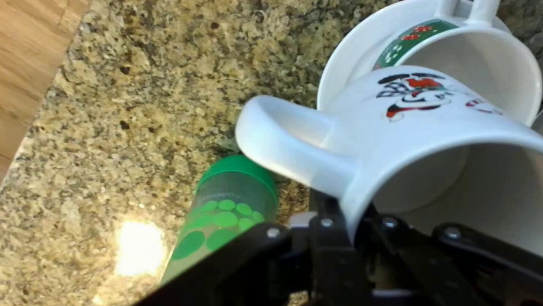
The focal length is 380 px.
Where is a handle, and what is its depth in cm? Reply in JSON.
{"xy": [266, 127], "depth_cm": 15.0}
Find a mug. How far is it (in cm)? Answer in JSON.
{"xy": [411, 146], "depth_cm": 13.0}
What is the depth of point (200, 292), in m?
0.093
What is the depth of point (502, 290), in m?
0.106
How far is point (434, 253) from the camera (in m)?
0.103
